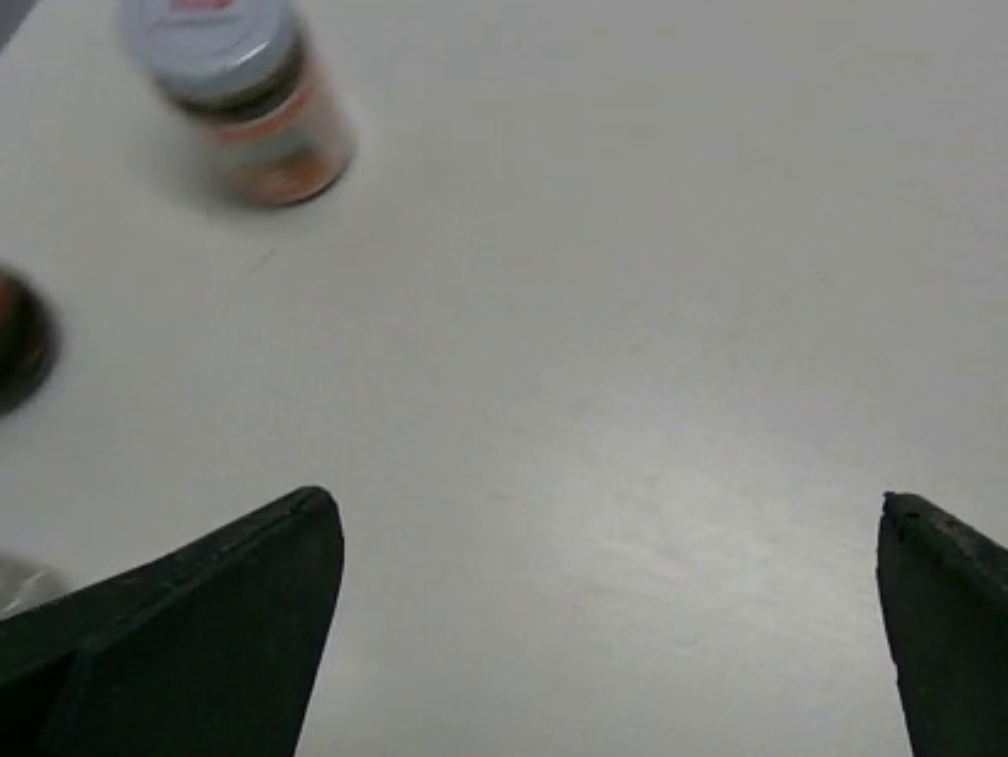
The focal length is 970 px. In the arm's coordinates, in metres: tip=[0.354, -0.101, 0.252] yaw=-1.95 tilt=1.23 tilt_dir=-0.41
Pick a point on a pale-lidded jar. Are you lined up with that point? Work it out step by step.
Pale-lidded jar: pixel (237, 72)
Spot straight below the gripper: (581, 657)
Offset right in the image ≈ -0.129 m
Offset up in the image ≈ 0.194 m
Image right, in the arm's axes = (cos(yaw), sin(yaw)) = (cos(-1.95), sin(-1.95)) = (-0.370, -0.929)
Image up, in the arm's axes = (-sin(yaw), cos(yaw)) = (0.929, -0.370)
Move = offset right · image right + offset up · image up = -0.129 · (-0.370, -0.929) + 0.194 · (0.929, -0.370) = (0.228, 0.048) m
Target = tip + move = (0.354, -0.101) + (0.228, 0.048) = (0.582, -0.053) m
Length of the move = √(0.228² + 0.048²) = 0.233 m
Lined up (within 0.02 m)? 0.233 ≥ 0.02, so no
